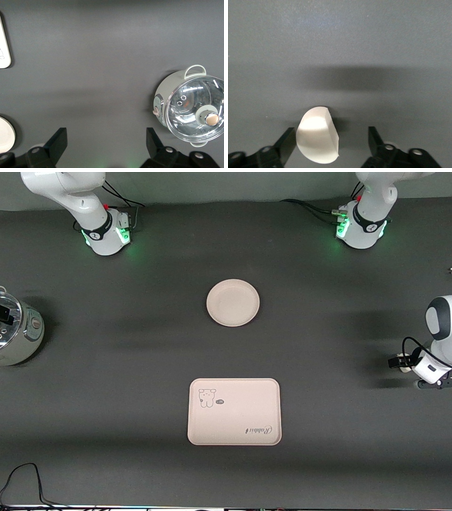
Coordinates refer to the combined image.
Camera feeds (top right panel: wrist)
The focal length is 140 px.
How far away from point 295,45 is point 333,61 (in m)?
0.05

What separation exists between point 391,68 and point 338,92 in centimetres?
7.0

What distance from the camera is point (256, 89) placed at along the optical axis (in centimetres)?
16.8

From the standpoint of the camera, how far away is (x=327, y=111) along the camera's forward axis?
0.17 metres

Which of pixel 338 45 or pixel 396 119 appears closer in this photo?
pixel 338 45

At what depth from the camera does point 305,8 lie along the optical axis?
14.3 centimetres

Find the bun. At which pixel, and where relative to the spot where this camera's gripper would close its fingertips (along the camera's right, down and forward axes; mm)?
(317, 140), offset (-15, -2, -17)

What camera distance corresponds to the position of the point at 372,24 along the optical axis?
0.15 m

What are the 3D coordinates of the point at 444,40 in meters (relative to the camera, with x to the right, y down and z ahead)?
(0.116, -0.051, 0.151)

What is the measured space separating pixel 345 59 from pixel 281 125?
12.2 cm

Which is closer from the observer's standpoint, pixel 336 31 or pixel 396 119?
pixel 336 31

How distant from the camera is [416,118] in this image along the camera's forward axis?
6.99 inches

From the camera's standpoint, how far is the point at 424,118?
0.18 m

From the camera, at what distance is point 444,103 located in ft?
0.56

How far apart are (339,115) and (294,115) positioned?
59mm

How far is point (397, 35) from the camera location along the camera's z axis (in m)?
0.15

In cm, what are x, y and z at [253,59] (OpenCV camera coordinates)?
(-10.3, -3.1, 15.8)
